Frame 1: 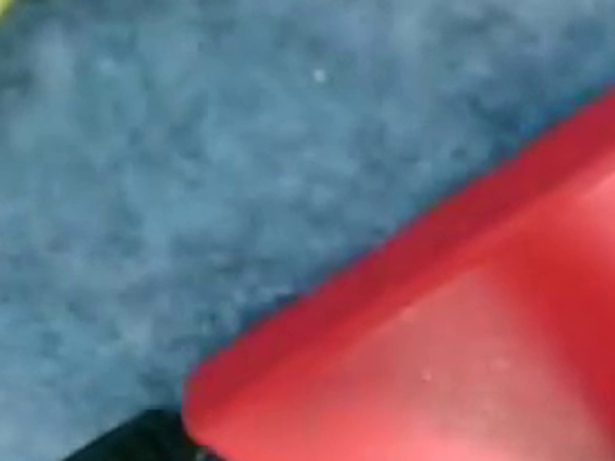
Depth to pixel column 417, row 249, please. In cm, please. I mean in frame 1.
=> About 9.8 cm.
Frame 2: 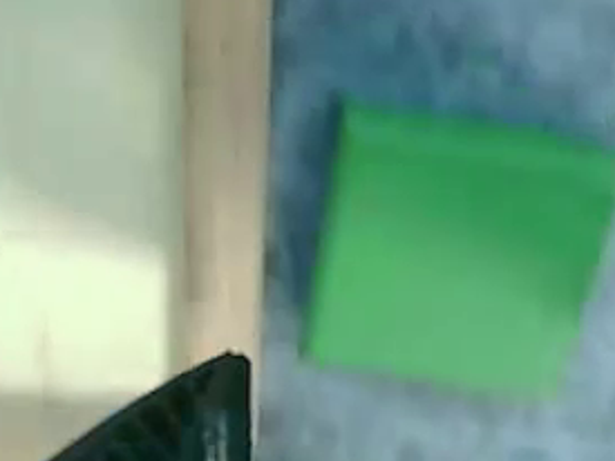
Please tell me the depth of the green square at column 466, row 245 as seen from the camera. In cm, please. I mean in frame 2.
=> About 12.7 cm.
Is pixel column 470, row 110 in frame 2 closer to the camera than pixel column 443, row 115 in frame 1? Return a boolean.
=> False
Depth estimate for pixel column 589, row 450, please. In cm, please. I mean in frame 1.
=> About 10.7 cm.
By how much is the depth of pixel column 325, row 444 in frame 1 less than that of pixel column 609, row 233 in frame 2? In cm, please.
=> 2.2 cm.
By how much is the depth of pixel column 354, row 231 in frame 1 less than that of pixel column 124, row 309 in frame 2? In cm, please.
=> 3.7 cm.
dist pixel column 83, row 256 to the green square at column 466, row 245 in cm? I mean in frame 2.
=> About 5.2 cm.
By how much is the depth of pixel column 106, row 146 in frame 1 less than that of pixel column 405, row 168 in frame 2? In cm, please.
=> 2.5 cm.
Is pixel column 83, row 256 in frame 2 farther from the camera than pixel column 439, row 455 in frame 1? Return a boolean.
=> True
